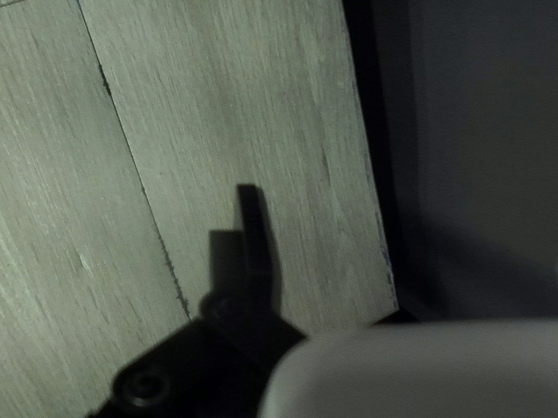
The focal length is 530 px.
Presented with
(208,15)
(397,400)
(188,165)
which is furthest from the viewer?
(188,165)

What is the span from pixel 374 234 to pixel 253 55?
17.0 cm

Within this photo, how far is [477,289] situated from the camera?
1.468 ft

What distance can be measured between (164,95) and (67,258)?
0.121 metres

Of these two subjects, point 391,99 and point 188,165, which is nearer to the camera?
point 188,165

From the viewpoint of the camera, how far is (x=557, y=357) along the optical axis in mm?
85

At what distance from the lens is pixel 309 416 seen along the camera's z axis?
0.074 m

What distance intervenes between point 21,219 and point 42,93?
7.8 centimetres

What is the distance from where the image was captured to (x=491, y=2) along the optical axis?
34.6 centimetres

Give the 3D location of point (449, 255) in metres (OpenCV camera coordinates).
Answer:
(0.135, 0.038, 0.459)

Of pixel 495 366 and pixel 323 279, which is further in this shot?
pixel 323 279

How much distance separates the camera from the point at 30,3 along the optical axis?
278mm

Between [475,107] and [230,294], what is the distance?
317mm

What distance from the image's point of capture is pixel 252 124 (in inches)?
14.04

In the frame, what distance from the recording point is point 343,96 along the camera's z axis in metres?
0.379

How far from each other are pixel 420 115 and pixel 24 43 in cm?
28.2

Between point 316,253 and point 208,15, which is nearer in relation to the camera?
point 208,15

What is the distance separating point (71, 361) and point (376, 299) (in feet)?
0.787

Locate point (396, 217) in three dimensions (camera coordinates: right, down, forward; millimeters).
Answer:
(90, 6, 440)

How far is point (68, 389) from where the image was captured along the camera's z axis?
1.179ft

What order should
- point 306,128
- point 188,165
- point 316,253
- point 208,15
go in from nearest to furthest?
1. point 208,15
2. point 188,165
3. point 306,128
4. point 316,253

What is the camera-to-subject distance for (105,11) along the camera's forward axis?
0.973 ft

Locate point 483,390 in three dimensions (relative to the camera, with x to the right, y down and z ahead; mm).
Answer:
(27, 25, 79)
